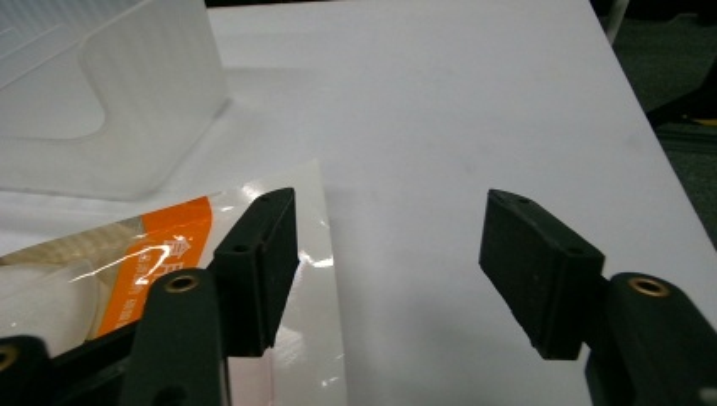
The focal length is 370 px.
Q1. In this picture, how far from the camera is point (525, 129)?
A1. Somewhere near 23 centimetres.

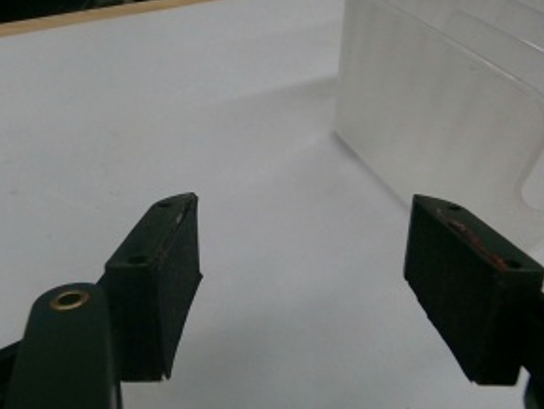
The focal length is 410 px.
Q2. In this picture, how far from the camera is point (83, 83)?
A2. Somewhere near 28 centimetres.

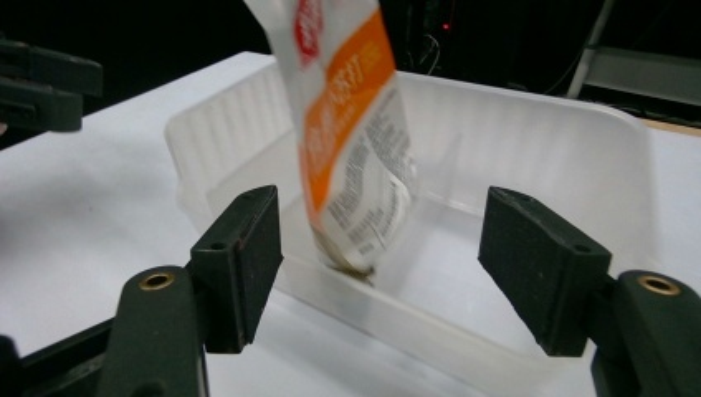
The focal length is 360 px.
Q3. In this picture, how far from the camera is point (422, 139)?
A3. Somewhere near 25 centimetres.

